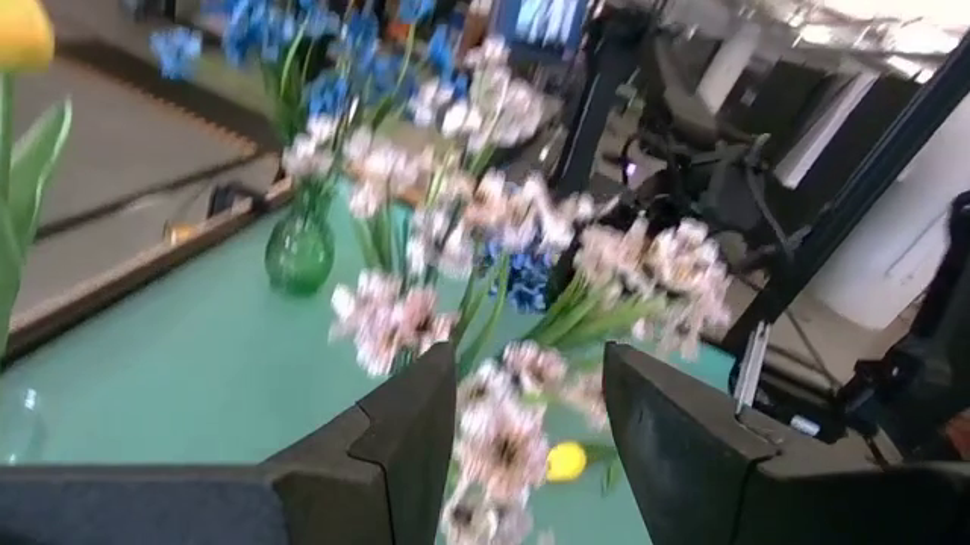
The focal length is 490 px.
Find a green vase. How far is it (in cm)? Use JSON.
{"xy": [300, 249], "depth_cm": 53.9}
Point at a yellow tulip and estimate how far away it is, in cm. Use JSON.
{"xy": [567, 454], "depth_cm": 47.7}
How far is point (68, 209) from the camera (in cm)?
178.9
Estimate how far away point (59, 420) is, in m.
0.359
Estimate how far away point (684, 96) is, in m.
0.526
